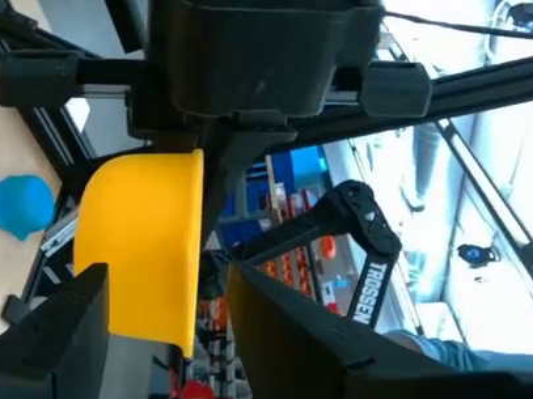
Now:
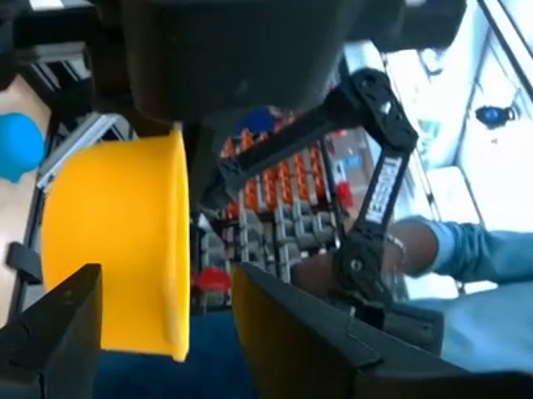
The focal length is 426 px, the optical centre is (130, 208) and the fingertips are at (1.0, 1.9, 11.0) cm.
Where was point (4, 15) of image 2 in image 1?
[70, 52]
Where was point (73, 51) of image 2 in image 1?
[118, 92]
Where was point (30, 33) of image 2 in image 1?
[84, 74]
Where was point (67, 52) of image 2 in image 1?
[112, 92]
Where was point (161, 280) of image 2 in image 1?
[178, 275]
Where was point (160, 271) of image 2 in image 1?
[177, 267]
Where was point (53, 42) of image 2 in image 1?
[101, 83]
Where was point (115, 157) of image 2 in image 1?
[146, 166]
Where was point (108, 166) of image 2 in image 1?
[139, 173]
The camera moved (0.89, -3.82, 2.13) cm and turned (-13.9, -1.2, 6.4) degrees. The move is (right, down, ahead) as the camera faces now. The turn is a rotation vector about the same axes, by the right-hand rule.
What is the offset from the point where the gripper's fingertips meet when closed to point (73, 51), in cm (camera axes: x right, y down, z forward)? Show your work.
Same point in image 1: (118, 92)
Lens distortion: small
Corrected for the turn = (118, 92) rotated by (13.9, 1.2, -6.4) degrees = (106, -27)
Disparity in y = -27 - 51 = -78 px
Pixels from centre = -27 - 208 = -235 px
Depth = (focal length * move down - pixels from centre * move ahead) / disparity = (426 * (-3.82) - (-235) * 2.13) / (-78) = (-1627.32 - (-500.55)) / (-78) = -1126.77 / (-78) = 14.4 cm
Right of the camera = (x - centre x) * depth / focal length = (73 - 130) * 14.4 / 426 = -1.9 cm
Down from the camera = (y - centre y) * depth / focal length = (51 - 208) * 14.4 / 426 = -5.3 cm
From the fingertips = (right, down, depth) - fingertips = (-1.9, -5.3, 14.4) - (1.0, 1.9, 11.0) = (-2.9, -7.2, 3.4) cm
Between the fingers? no
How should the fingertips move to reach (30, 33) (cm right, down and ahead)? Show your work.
Same point in image 1: (84, 74)
Lens distortion: small
Corrected for the turn = (84, 74) rotated by (13.9, 1.2, -6.4) degrees = (66, -44)
Disparity in y = -44 - 33 = -77 px
Pixels from centre = -44 - 208 = -252 px
Depth = (focal length * move down - pixels from centre * move ahead) / disparity = (426 * (-3.82) - (-252) * 2.13) / (-77) = (-1627.32 - (-536.76)) / (-77) = -1090.56 / (-77) = 14.2 cm
Right of the camera = (x - centre x) * depth / focal length = (30 - 130) * 14.2 / 426 = -3.3 cm
Down from the camera = (y - centre y) * depth / focal length = (33 - 208) * 14.2 / 426 = -5.8 cm
From the fingertips = (right, down, depth) - fingertips = (-3.3, -5.8, 14.2) - (1.0, 1.9, 11.0) = (-4.3, -7.7, 3.2) cm
Between the fingers? no
